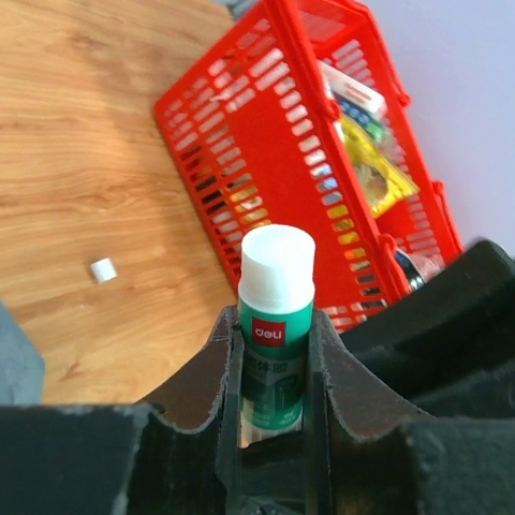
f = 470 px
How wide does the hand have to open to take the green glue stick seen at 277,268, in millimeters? about 16 millimeters
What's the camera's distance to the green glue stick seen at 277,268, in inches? about 4.3 inches
